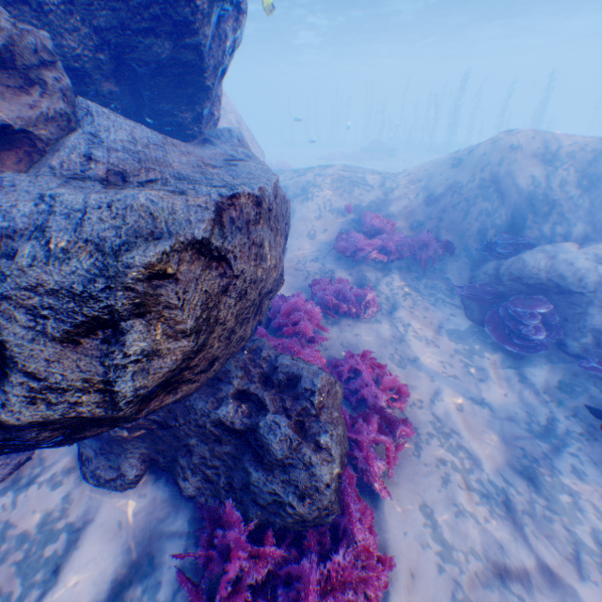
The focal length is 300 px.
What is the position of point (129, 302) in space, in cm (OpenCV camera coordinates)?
(-130, 1, 228)

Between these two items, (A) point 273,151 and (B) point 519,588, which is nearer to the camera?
(B) point 519,588

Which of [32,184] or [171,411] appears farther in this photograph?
[171,411]

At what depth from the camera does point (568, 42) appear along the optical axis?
44188mm

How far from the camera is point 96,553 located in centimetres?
317

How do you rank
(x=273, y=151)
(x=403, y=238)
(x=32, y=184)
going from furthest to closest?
(x=273, y=151)
(x=403, y=238)
(x=32, y=184)

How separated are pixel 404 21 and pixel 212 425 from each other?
4432 cm

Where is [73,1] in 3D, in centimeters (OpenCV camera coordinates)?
(-305, -402, 404)

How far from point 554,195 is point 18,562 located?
1302 centimetres

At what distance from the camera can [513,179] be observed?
358 inches

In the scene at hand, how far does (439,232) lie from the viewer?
31.6 feet

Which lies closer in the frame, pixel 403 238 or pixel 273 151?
pixel 403 238

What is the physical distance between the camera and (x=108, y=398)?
7.16 ft

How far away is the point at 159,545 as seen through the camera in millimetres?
3260

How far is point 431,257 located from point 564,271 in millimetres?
3026

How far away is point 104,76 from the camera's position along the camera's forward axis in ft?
15.9

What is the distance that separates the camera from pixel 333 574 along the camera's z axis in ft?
9.42

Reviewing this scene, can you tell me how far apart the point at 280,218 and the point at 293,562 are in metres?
4.76

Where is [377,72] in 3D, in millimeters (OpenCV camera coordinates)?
(17573, -52289, 69000)

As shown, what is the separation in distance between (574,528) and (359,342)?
406 cm

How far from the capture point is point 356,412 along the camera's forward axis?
4.78m

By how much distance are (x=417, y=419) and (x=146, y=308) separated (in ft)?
15.2

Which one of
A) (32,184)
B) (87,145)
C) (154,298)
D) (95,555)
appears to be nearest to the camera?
(154,298)
